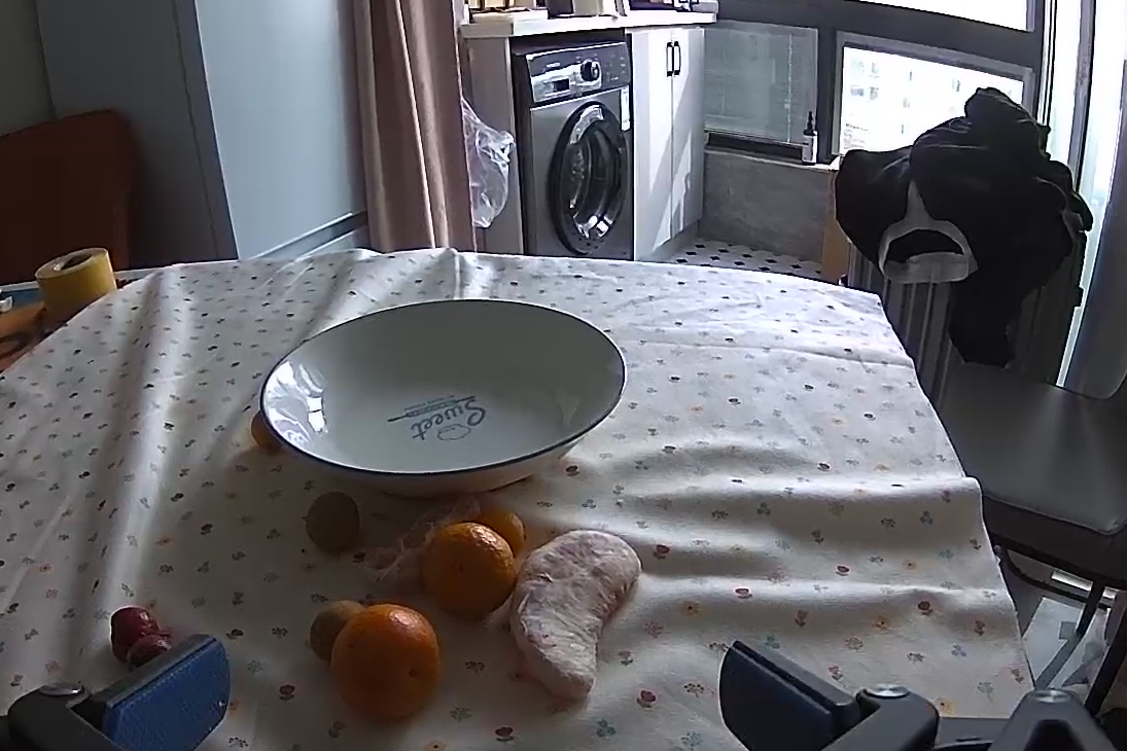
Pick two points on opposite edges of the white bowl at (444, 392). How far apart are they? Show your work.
True size ≈ 20.3 cm
Edges: (259, 397), (621, 397)
Size in pixels = 621 - 259 = 362 px
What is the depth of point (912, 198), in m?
1.082
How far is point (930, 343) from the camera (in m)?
1.191
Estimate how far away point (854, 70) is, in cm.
233.8
